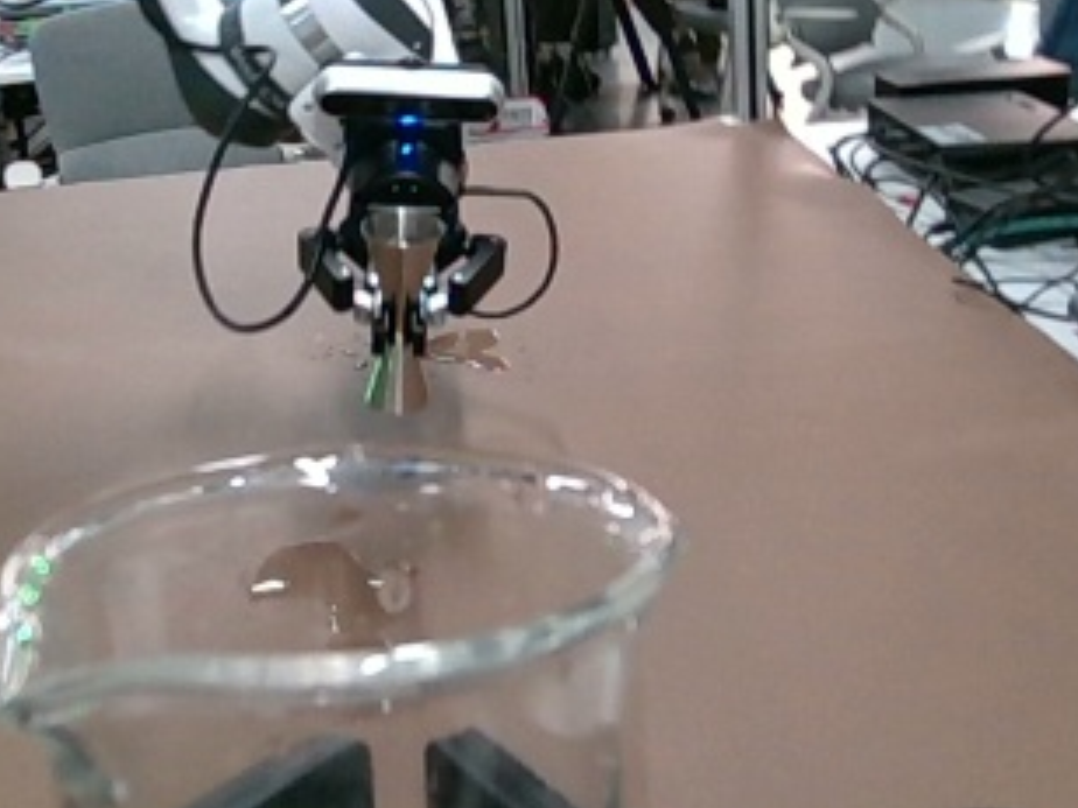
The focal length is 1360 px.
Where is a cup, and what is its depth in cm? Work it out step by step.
Location: (327, 694)
Endpoints: (54, 767), (635, 767)
Apparent size = 635 - 54 = 581 px
True size ≈ 4.7 cm
Depth = focal length * true size / apparent size = 1360 * 4.7 / 581 = 11.0 cm
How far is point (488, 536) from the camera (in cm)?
14.8
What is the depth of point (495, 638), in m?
0.10
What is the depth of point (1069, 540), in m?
0.76
